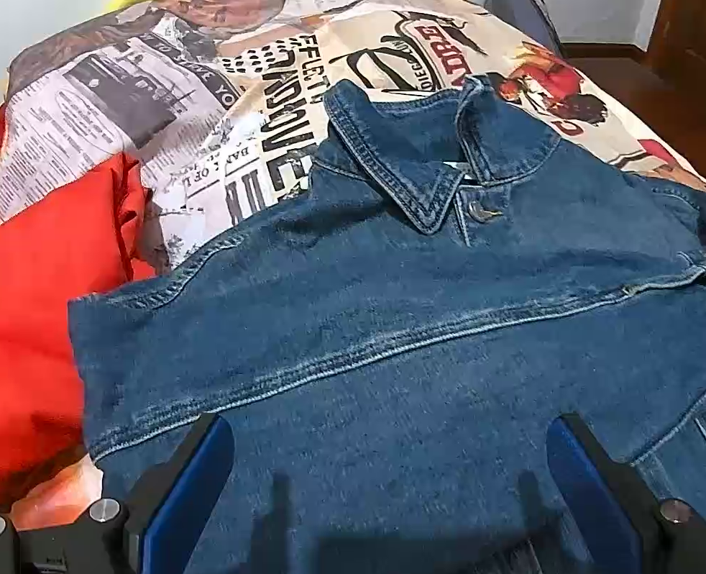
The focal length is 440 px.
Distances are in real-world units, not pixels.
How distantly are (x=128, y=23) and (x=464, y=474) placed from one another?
608mm

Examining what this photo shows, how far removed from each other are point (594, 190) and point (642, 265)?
69 millimetres

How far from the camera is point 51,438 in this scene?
211 mm

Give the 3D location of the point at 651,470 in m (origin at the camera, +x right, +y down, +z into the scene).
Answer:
(0.127, 0.078, 0.146)

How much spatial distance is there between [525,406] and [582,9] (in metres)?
1.941

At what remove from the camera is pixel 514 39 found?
485 mm

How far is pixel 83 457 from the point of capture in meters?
0.230

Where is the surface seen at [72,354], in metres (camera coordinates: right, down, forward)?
(-0.176, 0.040, 0.233)

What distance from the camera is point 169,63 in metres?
0.428

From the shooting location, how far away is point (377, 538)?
0.471 feet

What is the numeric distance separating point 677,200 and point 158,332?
15.18 inches

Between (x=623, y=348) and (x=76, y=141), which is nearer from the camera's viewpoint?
(x=623, y=348)

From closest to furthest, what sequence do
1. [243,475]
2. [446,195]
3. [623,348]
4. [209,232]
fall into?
1. [243,475]
2. [623,348]
3. [446,195]
4. [209,232]

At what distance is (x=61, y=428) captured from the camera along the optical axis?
8.32 inches

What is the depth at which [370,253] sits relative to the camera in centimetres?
24.8

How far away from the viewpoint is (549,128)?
0.290 meters

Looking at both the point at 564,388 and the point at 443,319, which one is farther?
the point at 443,319

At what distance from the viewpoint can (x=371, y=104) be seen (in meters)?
0.262

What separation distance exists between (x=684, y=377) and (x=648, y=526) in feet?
0.540

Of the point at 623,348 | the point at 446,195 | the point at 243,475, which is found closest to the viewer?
the point at 243,475

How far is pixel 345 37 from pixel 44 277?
388 mm

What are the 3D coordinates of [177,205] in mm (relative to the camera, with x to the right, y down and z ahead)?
(-142, -66, 333)
